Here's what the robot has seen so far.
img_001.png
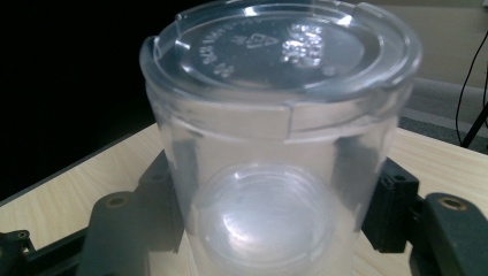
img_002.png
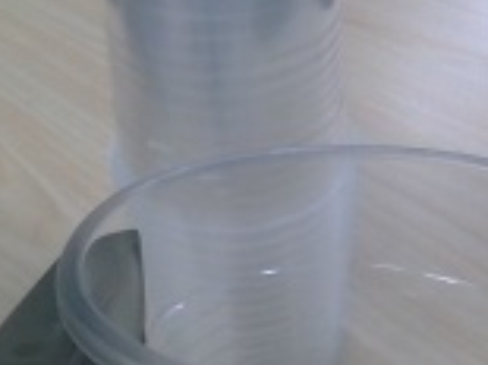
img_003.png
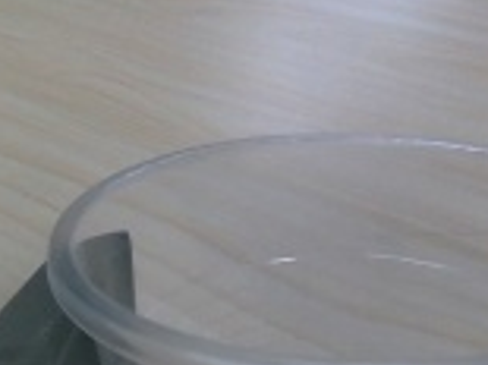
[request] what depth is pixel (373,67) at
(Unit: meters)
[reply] 0.279
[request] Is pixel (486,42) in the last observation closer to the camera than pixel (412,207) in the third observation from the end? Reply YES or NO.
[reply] NO
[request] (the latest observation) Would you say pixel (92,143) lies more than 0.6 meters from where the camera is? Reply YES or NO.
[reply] NO
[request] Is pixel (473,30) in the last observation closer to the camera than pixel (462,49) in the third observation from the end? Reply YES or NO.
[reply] YES
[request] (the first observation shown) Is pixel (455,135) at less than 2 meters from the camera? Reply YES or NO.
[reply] YES
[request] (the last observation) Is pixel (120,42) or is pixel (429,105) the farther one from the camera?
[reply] pixel (120,42)
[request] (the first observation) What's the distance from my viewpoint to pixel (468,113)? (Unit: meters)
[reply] 1.154
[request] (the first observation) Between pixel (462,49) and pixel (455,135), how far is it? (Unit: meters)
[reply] 0.414
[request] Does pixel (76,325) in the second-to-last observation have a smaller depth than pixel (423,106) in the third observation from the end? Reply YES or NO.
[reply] YES
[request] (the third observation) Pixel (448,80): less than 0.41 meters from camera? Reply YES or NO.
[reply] YES
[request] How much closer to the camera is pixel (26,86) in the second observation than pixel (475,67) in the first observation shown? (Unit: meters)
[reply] 0.645
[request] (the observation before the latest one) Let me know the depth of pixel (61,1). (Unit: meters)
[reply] 0.489
